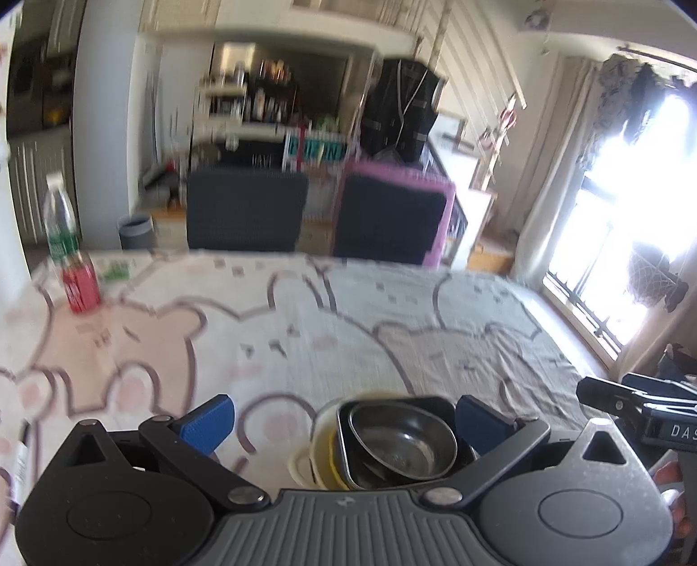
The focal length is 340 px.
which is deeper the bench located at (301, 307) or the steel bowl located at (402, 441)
The bench is the farther one.
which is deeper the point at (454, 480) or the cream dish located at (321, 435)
The cream dish located at (321, 435) is the farther one.
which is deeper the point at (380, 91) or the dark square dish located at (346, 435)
The point at (380, 91) is the farther one.
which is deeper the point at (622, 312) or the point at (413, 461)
The point at (622, 312) is the farther one.
